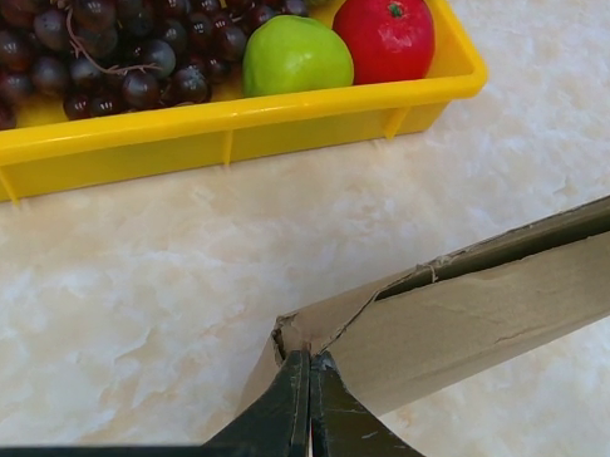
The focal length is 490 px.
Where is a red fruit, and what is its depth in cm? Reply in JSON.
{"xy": [389, 33], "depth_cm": 31.9}
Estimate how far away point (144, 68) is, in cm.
26.8
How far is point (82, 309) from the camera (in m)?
0.272
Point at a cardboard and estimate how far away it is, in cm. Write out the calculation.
Location: (433, 324)
Edges: (458, 251), (499, 362)
Span in the image = √((499 - 458)² + (362 - 251)²) = 118 px
Physical span ≈ 4.2 cm
Distance = focal length × physical span / span in the image = 490 × 4.2 / 118 = 17.4 cm
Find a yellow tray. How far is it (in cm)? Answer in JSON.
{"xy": [52, 155], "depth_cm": 24.3}
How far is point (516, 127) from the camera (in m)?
0.414
